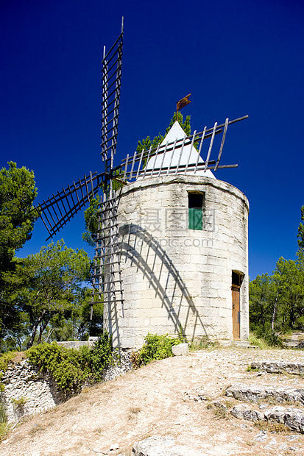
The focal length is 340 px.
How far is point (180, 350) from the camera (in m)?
7.80
